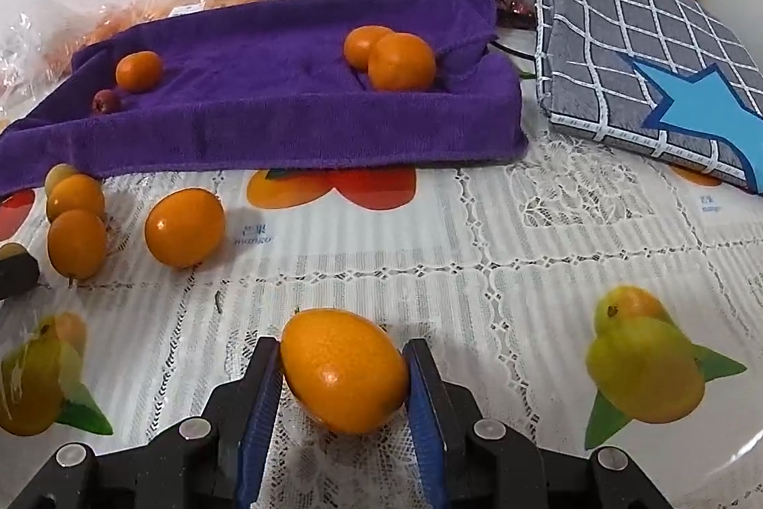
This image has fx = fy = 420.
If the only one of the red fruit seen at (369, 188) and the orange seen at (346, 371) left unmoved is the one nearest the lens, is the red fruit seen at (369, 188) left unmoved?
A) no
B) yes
A
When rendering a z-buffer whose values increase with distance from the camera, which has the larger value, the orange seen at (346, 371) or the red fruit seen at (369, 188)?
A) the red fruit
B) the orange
A
